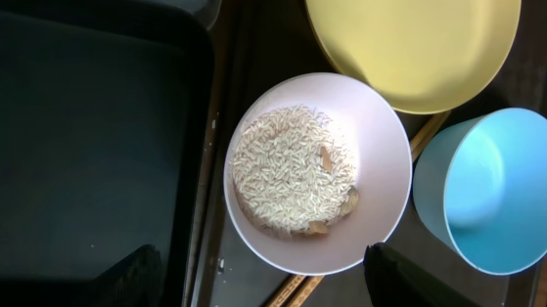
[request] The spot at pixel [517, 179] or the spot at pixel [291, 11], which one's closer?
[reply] The spot at pixel [291, 11]
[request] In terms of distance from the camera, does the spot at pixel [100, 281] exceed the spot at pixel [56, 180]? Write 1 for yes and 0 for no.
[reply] 0
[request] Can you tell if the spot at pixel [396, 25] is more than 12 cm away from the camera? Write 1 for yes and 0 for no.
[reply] 1
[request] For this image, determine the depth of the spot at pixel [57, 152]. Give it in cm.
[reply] 18.9 cm
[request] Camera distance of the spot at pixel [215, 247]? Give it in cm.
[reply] 22.0 cm
